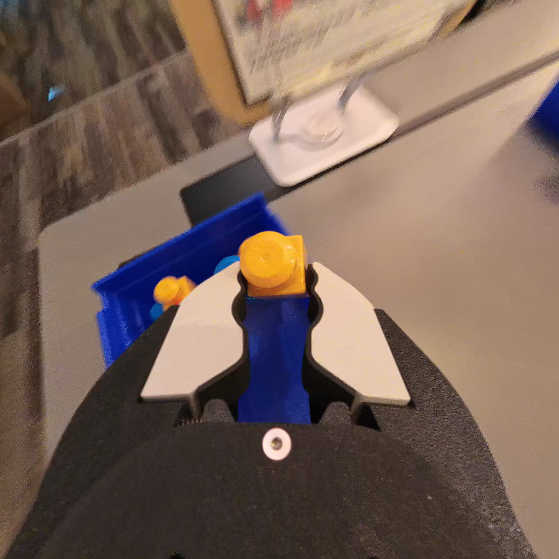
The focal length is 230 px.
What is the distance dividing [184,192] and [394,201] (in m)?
0.355

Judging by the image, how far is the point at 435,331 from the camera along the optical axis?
11.20 inches

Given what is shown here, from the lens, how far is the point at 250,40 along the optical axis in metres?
0.231

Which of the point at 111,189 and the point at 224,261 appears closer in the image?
the point at 224,261

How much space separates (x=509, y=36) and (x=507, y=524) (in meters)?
0.751

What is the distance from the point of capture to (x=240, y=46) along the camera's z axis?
9.11 inches

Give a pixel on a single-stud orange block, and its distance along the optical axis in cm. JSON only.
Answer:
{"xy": [272, 266], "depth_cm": 10.5}

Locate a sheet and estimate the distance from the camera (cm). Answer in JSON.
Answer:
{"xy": [317, 36], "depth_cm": 24.4}

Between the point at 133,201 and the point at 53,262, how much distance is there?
0.170 m

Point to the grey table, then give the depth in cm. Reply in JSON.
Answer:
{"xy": [423, 272], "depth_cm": 31.2}

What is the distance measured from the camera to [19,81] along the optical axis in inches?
91.88

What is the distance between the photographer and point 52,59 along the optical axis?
2.401 meters

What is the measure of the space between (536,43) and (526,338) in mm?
551

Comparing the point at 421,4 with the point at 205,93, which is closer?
the point at 421,4

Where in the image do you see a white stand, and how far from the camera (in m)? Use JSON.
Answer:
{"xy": [323, 142], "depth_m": 0.407}

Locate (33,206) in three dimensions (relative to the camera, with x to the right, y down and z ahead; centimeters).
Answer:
(-167.5, -49.4, 159.4)

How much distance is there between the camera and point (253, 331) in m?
0.314

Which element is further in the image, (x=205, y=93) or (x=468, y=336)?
(x=205, y=93)

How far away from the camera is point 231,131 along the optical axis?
154.9cm

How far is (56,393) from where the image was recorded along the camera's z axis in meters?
0.321

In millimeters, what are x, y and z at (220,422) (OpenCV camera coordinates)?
(-14, 33, 54)

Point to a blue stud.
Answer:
(225, 263)
